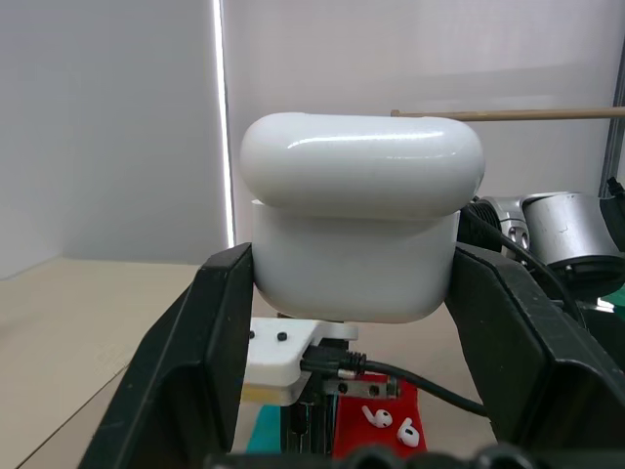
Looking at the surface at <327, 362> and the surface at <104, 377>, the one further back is the surface at <104, 377>.
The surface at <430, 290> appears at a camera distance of 91 mm.
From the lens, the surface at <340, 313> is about 96 mm away.
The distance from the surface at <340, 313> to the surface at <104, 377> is 398 mm.
